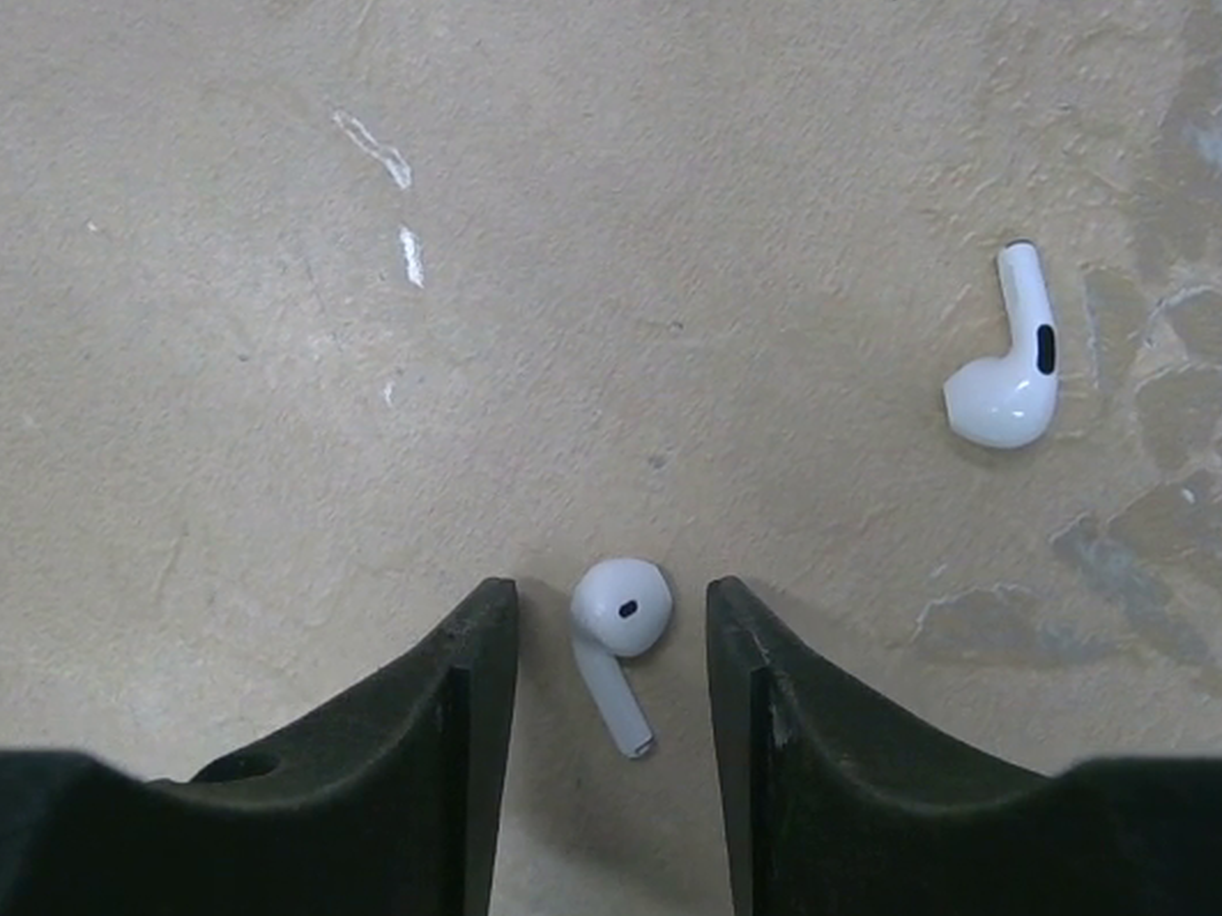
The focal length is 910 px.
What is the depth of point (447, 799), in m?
0.09
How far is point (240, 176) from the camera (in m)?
0.15
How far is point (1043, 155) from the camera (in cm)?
14.8
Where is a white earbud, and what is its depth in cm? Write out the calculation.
Pixel: (999, 399)
Edges: (981, 442), (1046, 287)
Apparent span = sqrt((1046 - 981)**2 + (442 - 287)**2) = 168 px
Actual span ~ 2.6 cm
Distance = focal length * actual span / apparent span = 910 * 2.6 / 168 = 14.1 cm
